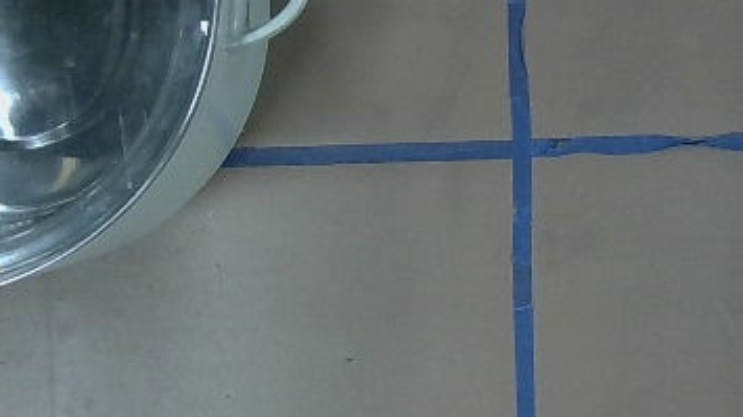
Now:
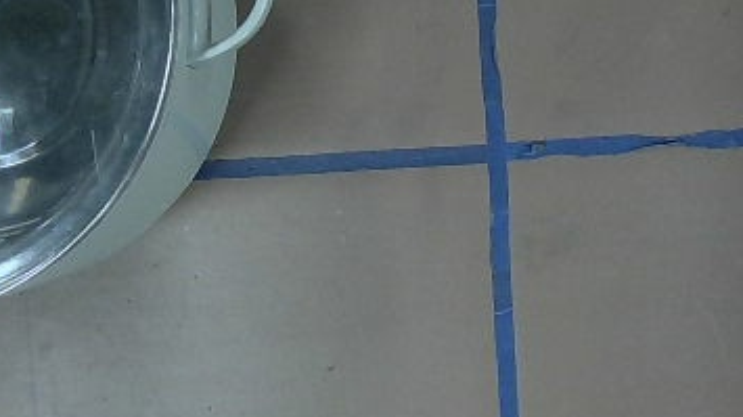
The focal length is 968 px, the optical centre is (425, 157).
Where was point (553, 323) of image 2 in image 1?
[573, 320]
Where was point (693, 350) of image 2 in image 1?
[711, 352]
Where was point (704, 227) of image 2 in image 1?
[725, 229]
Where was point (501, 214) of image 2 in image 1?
[524, 210]
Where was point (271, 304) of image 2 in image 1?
[292, 294]
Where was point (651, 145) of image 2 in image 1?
[676, 146]
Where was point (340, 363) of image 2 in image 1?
[359, 354]
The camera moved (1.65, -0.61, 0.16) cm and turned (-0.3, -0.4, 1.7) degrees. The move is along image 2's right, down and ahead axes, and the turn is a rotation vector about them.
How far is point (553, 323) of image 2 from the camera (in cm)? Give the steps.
Same point in image 1: (573, 320)
Lens distortion: small
Without the rotation = (573, 320) rotated by (0.3, 0.4, -1.7) degrees = (584, 310)
Parallax in x = 584 − 553 = 31 px
Pixels from centre = 584 − 425 = 159 px
Depth = (focal length × move right − pixels from centre × move ahead) ÷ parallax = (968 × 1.65 − 159 × 0.16) ÷ 31 = (1597.2 − 25.44) ÷ 31 = 1571.76 ÷ 31 = 50.7 cm
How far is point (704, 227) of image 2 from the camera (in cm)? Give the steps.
Same point in image 1: (725, 229)
Lens distortion: small
Without the rotation = (725, 229) rotated by (0.3, 0.4, -1.7) degrees = (734, 215)
Parallax in x = 734 − 704 = 30 px
Pixels from centre = 734 − 425 = 309 px
Depth = (focal length × move right − pixels from centre × move ahead) ÷ parallax = (968 × 1.65 − 309 × 0.16) ÷ 30 = (1597.2 − 49.44) ÷ 30 = 1547.76 ÷ 30 = 51.6 cm
